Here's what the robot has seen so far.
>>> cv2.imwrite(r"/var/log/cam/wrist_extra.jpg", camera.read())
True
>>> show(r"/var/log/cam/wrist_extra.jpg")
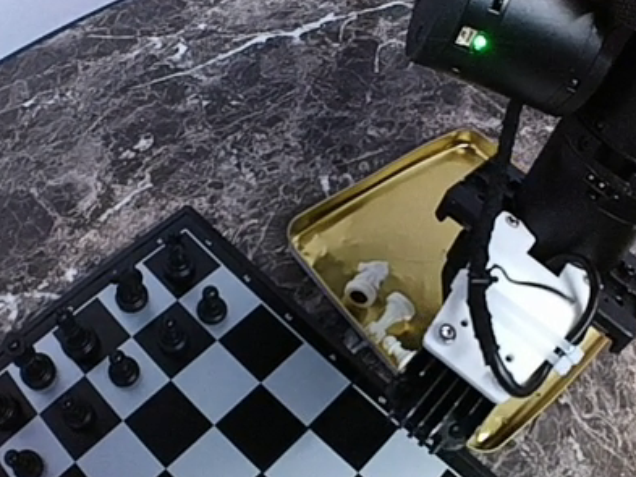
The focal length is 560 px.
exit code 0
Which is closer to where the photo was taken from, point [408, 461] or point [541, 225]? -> Point [541, 225] is closest.
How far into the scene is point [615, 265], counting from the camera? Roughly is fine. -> 230 millimetres.
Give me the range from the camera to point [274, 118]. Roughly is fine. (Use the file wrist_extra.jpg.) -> I'd estimate 392 millimetres.
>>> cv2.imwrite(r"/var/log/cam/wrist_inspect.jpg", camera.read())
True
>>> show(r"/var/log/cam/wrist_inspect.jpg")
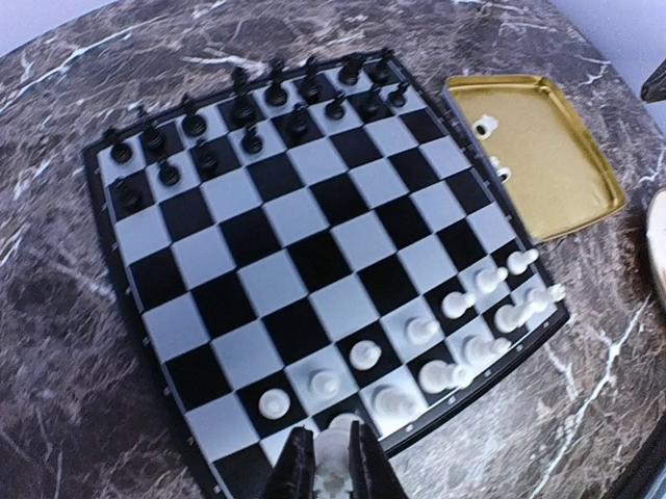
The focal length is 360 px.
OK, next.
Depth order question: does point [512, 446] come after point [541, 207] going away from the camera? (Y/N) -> N
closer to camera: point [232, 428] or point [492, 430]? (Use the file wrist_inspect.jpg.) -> Going with point [232, 428].
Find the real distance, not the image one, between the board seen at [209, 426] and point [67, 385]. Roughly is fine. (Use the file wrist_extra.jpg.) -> Just about 76 millimetres.
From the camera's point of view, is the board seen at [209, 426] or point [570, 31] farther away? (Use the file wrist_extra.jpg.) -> I'd go with the board seen at [209, 426].
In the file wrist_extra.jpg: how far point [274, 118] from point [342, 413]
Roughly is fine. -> Roughly 219 millimetres.
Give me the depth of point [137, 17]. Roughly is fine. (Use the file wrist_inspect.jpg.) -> 300 millimetres.
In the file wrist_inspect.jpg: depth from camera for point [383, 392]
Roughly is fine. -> Somewhere near 192 millimetres.
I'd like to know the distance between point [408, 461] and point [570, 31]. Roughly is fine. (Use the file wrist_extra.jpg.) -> My estimate is 202 millimetres.
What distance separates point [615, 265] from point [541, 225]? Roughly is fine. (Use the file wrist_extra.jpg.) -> Estimated: 56 millimetres.
